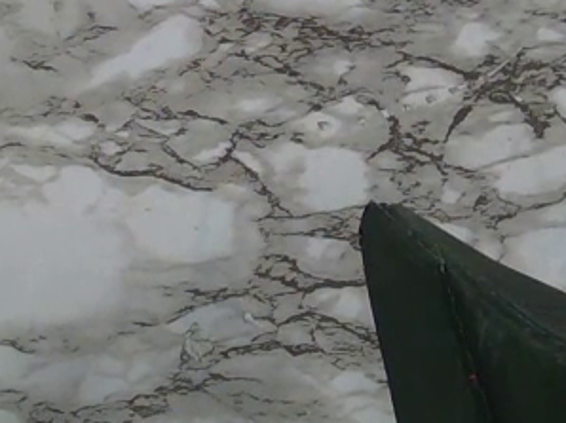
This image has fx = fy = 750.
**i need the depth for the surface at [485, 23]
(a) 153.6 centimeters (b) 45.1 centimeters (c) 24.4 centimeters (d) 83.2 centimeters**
c

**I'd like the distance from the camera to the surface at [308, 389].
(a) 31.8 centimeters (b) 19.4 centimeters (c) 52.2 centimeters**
b

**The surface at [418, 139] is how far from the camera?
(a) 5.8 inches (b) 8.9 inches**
b

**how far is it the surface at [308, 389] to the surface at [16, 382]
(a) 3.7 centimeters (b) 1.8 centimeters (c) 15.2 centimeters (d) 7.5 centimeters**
d

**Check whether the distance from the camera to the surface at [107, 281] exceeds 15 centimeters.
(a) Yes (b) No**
a

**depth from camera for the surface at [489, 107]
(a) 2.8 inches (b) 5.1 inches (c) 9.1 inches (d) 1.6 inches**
c

